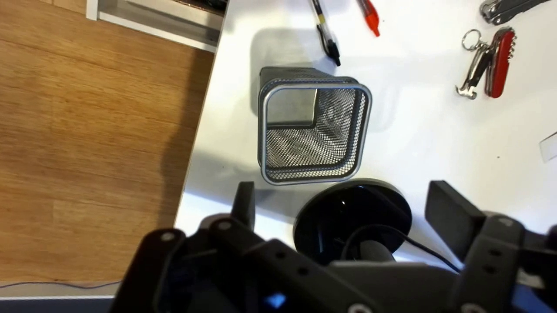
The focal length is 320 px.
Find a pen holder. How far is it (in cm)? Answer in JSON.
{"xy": [314, 104], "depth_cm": 41.2}
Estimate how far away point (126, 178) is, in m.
1.211
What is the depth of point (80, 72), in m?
1.007
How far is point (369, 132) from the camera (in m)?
0.452
